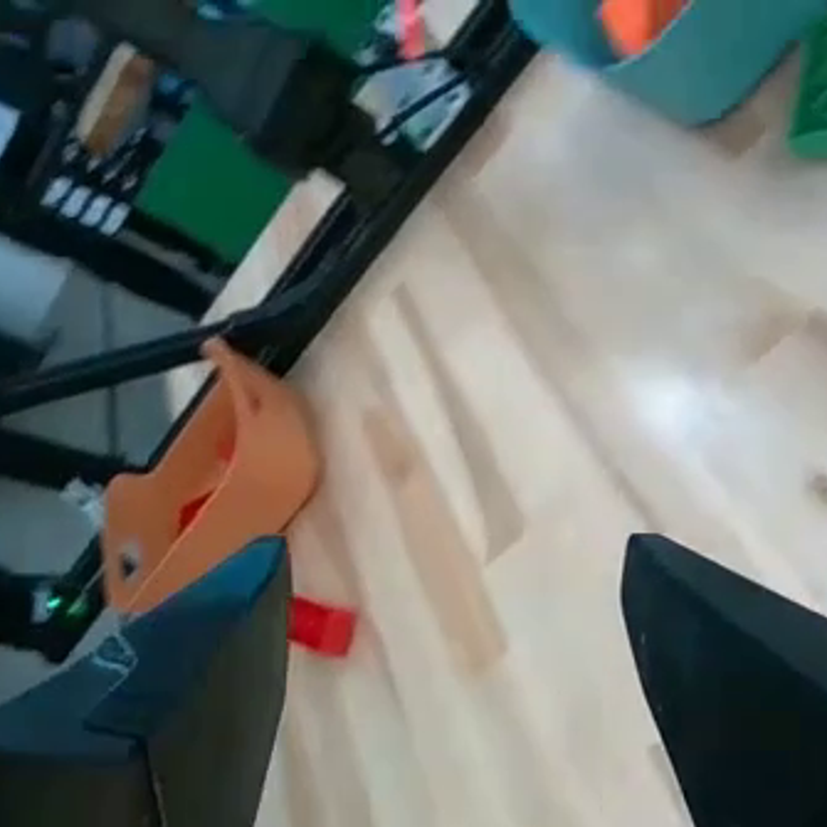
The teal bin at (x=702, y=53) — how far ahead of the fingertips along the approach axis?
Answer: 0.312 meters.
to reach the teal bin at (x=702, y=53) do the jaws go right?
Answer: Yes.
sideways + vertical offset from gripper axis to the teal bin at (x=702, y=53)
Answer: 0.128 meters to the right and 0.093 meters up.
